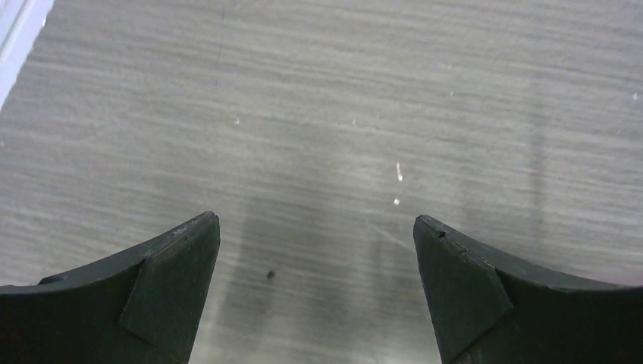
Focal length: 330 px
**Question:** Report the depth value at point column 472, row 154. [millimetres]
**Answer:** 194 mm

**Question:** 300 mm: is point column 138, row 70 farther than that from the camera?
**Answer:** no

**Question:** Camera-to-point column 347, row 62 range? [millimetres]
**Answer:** 210 mm

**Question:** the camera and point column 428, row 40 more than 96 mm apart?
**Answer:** yes

